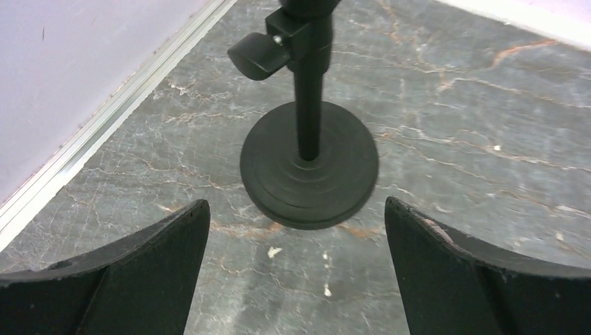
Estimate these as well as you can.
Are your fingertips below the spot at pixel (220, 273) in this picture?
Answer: no
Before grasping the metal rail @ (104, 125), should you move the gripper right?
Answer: no
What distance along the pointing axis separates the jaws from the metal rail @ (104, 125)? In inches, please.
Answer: 5
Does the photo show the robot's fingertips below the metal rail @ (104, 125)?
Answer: yes
